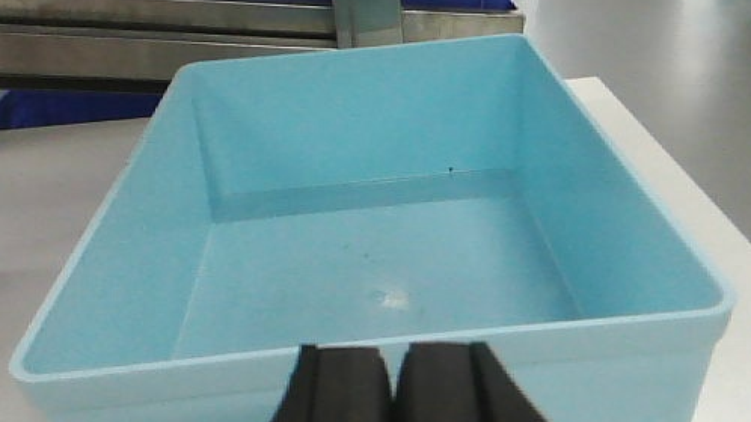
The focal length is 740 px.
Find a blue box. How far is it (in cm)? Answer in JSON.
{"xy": [386, 198], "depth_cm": 52.0}
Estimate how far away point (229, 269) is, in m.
0.464
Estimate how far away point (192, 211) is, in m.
0.466
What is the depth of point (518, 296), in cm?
41.9
